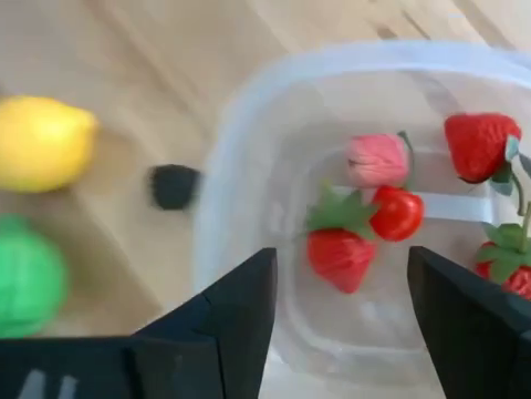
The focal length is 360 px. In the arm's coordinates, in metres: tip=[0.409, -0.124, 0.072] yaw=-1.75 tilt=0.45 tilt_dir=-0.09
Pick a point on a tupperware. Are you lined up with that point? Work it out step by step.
Tupperware: at (342, 92)
Spot straight below the gripper: (341, 254)
Offset right in the image ≈ 0.002 m
Offset up in the image ≈ 0.084 m
Image right, in the arm's axes = (cos(yaw), sin(yaw)) = (cos(-1.75), sin(-1.75)) = (-0.178, -0.984)
Image up, in the arm's axes = (-sin(yaw), cos(yaw)) = (0.984, -0.178)
Move = offset right * image right + offset up * image up = 0.002 * (-0.178, -0.984) + 0.084 * (0.984, -0.178) = (0.082, -0.017) m
New position = tip + move = (0.409, -0.124) + (0.082, -0.017) = (0.491, -0.141) m
Distance to move = sqrt(0.082^2 + (-0.017)^2) = 0.084 m
Lined up (within 0.02 m)? 0.084 >= 0.02, so no
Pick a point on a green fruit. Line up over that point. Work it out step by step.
Green fruit: at (8, 262)
Spot straight below the gripper: (341, 254)
Offset right in the image ≈ -0.136 m
Offset up in the image ≈ -0.002 m
Image right, in the arm's axes = (cos(yaw), sin(yaw)) = (cos(-1.75), sin(-1.75)) = (-0.178, -0.984)
Image up, in the arm's axes = (-sin(yaw), cos(yaw)) = (0.984, -0.178)
Move = offset right * image right + offset up * image up = -0.136 * (-0.178, -0.984) + (-0.002) * (0.984, -0.178) = (0.022, 0.134) m
New position = tip + move = (0.409, -0.124) + (0.022, 0.134) = (0.431, 0.010) m
Distance to move = sqrt(0.022^2 + 0.134^2) = 0.136 m
Lined up to begin with (within 0.02 m)? 0.136 >= 0.02, so no
